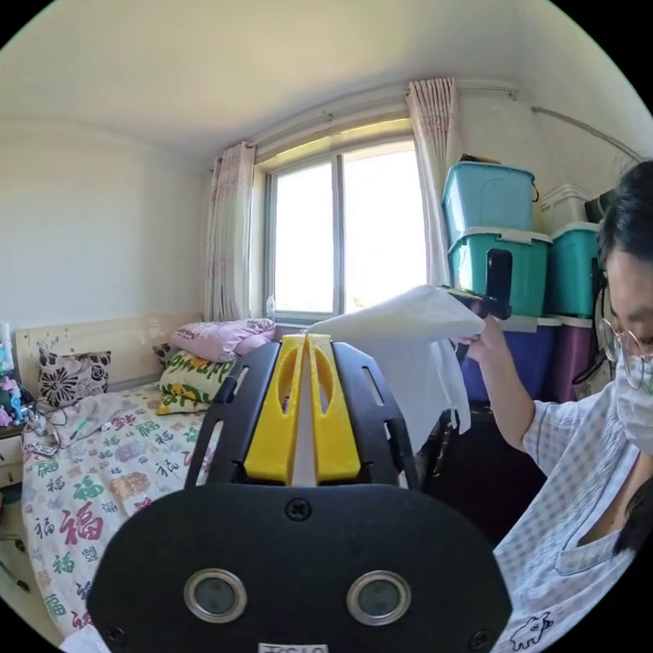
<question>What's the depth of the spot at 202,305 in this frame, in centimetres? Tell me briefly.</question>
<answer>Seen from the camera, the spot at 202,305 lies at a depth of 287 cm.</answer>
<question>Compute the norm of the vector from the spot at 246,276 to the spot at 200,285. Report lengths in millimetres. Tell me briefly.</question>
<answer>The straight-line distance between the spot at 246,276 and the spot at 200,285 is 913 mm.</answer>
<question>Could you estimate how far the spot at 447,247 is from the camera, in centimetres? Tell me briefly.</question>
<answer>Along the camera's viewing axis, the spot at 447,247 is 145 cm out.</answer>
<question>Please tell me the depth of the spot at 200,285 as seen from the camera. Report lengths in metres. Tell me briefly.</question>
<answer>Measured from the camera, the spot at 200,285 is 2.87 m away.</answer>
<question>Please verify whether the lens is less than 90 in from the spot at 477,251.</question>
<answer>Yes</answer>
